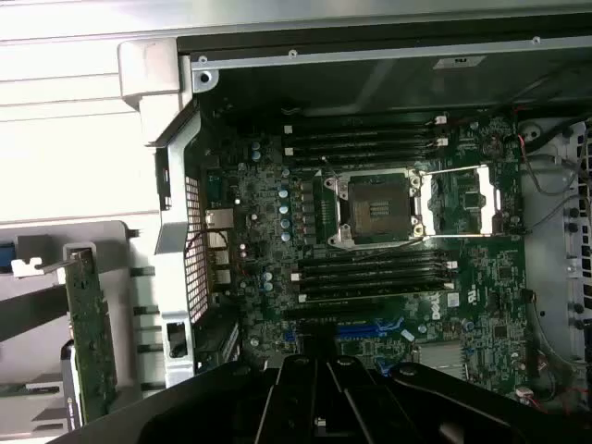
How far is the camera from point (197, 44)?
7.80 inches

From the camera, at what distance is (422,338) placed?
0.356m

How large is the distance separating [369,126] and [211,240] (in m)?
0.183

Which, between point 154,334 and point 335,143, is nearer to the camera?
point 335,143

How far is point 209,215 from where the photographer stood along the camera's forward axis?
12.62 inches

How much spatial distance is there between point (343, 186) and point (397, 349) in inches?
6.61

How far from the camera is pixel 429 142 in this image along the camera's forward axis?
34.7 centimetres

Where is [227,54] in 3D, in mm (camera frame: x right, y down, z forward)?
(-37, -95, 200)

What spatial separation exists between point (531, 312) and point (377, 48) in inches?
12.08

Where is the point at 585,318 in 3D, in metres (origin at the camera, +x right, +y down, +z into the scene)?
(0.291, 0.092, 0.361)

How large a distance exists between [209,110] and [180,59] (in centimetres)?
4.3

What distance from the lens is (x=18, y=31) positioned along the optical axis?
361 millimetres

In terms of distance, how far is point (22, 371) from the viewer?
36.2 centimetres

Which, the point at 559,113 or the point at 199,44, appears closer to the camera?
the point at 199,44

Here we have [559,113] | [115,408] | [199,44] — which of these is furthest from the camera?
[559,113]

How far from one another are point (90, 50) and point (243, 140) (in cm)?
18.3

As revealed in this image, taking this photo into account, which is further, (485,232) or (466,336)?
(466,336)

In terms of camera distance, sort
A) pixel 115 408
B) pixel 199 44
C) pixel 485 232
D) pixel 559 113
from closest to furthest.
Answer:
pixel 199 44 → pixel 485 232 → pixel 115 408 → pixel 559 113

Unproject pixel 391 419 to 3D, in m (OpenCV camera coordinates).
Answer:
(0.020, 0.040, 0.075)

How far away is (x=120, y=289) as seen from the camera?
1.196 feet

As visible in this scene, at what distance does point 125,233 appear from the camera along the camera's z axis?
0.363 meters

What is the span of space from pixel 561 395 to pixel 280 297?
0.299m

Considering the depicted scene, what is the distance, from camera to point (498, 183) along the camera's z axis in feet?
1.161
